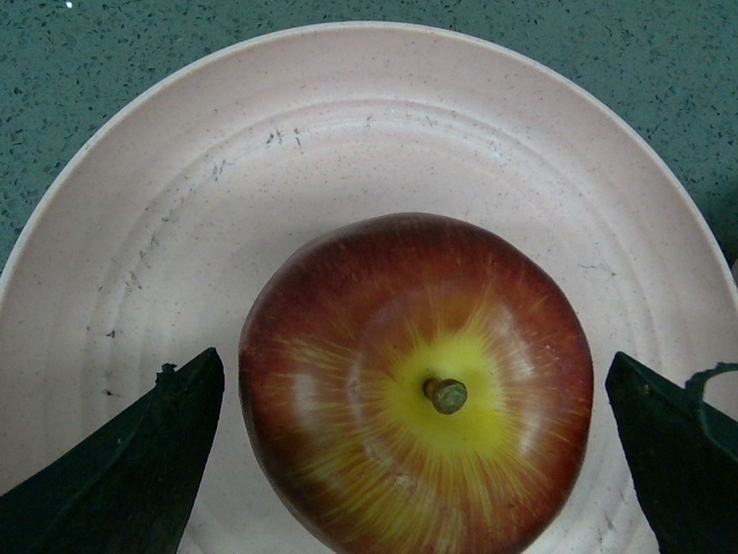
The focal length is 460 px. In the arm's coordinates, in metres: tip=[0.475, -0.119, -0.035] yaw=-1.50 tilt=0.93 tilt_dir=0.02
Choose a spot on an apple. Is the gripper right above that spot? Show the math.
Apple: pixel (416, 360)
Where the gripper would land: (414, 367)
Error right in the image ≈ -0.004 m
Error up in the image ≈ -0.004 m
Image right, in the arm's axes = (cos(yaw), sin(yaw)) = (cos(-1.50), sin(-1.50)) = (0.071, -0.997)
Image up, in the arm's axes = (-sin(yaw), cos(yaw)) = (0.997, 0.071)
Move = error right × image right + error up × image up = -0.004 × (0.071, -0.997) + (-0.004) × (0.997, 0.071) = (-0.004, 0.004) m
New position = tip + move = (0.475, -0.119) + (-0.004, 0.004) = (0.471, -0.115) m
Distance to move = √((-0.004)² + 0.004²) = 0.006 m
Lined up (within 0.02 m)? 0.006 < 0.02, so yes
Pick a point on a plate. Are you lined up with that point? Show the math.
Plate: pixel (303, 132)
Where the gripper would land: (414, 367)
Error right in the image ≈ -0.032 m
Error up in the image ≈ 0.087 m
Image right, in the arm's axes = (cos(yaw), sin(yaw)) = (cos(-1.50), sin(-1.50)) = (0.071, -0.997)
Image up, in the arm's axes = (-sin(yaw), cos(yaw)) = (0.997, 0.071)
Move = error right × image right + error up × image up = -0.032 × (0.071, -0.997) + 0.087 × (0.997, 0.071) = (0.084, 0.038) m
New position = tip + move = (0.475, -0.119) + (0.084, 0.038) = (0.559, -0.081) m
Distance to move = √(0.084² + 0.038²) = 0.092 m
Lined up (within 0.02 m)? 0.092 ≥ 0.02, so no
